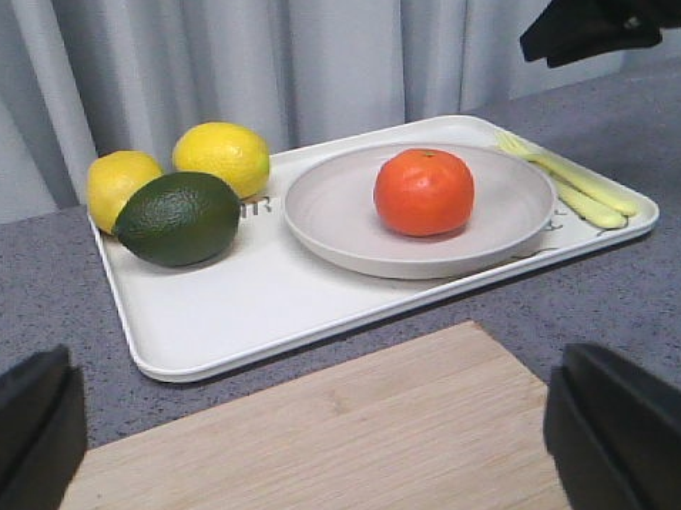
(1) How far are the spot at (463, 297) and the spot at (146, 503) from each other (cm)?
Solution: 23 cm
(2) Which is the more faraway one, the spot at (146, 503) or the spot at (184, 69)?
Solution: The spot at (184, 69)
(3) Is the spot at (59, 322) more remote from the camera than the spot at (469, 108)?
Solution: Nope
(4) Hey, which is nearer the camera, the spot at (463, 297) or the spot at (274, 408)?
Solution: The spot at (274, 408)
